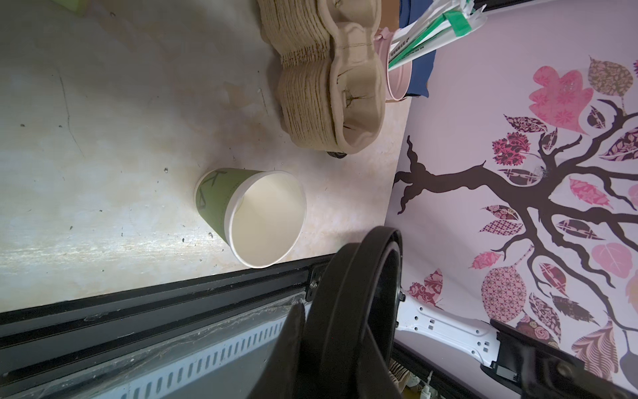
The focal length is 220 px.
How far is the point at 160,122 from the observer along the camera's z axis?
0.721ft

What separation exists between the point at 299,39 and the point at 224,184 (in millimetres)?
158

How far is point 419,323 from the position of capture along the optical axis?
1.331 ft

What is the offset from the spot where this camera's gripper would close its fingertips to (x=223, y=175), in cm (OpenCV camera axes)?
(-10.2, -6.6, 13.5)

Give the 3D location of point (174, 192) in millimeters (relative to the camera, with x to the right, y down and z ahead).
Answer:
(-160, 2, 241)

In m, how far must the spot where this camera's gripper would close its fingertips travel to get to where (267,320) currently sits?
0.335

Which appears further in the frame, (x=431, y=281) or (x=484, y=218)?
(x=431, y=281)

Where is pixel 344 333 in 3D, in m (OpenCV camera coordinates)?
(0.006, 0.037, 0.061)

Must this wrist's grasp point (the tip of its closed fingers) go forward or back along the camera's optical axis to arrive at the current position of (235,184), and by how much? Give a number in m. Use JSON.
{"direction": "forward", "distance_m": 0.104}

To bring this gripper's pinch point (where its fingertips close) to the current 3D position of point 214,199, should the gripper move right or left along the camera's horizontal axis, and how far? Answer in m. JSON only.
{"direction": "left", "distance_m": 0.099}

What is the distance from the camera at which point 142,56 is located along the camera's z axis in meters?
0.201

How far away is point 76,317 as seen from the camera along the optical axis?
7.82 inches

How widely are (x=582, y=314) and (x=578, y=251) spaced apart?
0.129m

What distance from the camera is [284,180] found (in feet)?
0.743

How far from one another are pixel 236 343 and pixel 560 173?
2.552 ft

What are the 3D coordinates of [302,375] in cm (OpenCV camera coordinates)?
(-0.6, 4.9, 6.4)

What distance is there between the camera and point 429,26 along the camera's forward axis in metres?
0.254

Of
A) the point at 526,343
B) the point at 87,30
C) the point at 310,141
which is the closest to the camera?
the point at 87,30

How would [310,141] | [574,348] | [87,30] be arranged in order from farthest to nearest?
1. [574,348]
2. [310,141]
3. [87,30]

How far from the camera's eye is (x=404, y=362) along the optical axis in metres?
0.692

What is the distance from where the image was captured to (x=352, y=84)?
0.293 metres

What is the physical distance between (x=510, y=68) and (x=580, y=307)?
577 millimetres

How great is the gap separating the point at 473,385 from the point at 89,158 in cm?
88.7

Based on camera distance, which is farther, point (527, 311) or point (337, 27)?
point (527, 311)

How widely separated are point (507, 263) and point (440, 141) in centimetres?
36.4

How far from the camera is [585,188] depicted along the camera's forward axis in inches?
20.15

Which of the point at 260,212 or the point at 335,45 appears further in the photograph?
the point at 260,212
